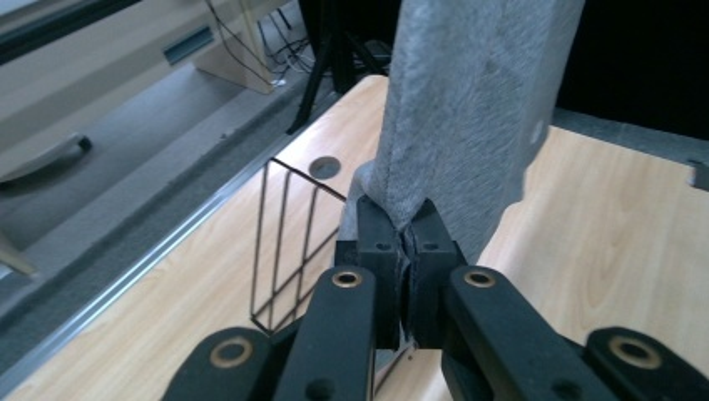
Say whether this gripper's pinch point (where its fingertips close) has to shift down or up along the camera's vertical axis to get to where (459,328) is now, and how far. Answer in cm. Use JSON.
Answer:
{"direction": "down", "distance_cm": 1.8}

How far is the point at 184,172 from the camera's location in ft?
4.66

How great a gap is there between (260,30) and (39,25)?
967mm

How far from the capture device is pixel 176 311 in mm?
422

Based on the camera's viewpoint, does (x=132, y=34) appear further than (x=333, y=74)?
No

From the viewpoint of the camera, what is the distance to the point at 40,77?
1026 mm

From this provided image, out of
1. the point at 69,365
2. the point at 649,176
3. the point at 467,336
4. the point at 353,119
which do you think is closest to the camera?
the point at 467,336

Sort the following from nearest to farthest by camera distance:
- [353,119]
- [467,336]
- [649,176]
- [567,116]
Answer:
[467,336]
[649,176]
[353,119]
[567,116]

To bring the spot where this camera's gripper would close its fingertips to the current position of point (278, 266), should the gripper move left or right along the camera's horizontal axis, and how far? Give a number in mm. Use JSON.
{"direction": "left", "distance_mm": 103}

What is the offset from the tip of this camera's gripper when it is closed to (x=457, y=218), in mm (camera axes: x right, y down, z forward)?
(36, 2, 49)

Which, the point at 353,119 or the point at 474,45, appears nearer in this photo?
the point at 474,45

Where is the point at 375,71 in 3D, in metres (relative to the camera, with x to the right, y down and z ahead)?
(0.088, -0.516, 1.447)

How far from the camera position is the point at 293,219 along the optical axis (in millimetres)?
490

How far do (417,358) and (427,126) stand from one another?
330mm

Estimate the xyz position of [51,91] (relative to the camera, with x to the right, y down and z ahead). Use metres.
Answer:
(-0.891, -0.320, 1.057)

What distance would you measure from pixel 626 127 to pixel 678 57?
0.31m

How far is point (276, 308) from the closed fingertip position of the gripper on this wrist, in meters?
0.34

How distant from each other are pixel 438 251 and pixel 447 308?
0.01 metres

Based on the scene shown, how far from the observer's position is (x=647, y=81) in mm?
1158

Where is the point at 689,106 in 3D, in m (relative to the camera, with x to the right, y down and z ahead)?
(1.078, -0.301, 1.154)

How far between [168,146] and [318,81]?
69.9 cm

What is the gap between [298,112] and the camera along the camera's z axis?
151.8cm

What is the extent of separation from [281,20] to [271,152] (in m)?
1.05

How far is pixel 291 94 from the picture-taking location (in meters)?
1.69

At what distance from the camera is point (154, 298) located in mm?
437

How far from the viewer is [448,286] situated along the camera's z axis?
7.2cm

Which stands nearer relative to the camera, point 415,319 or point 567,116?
point 415,319
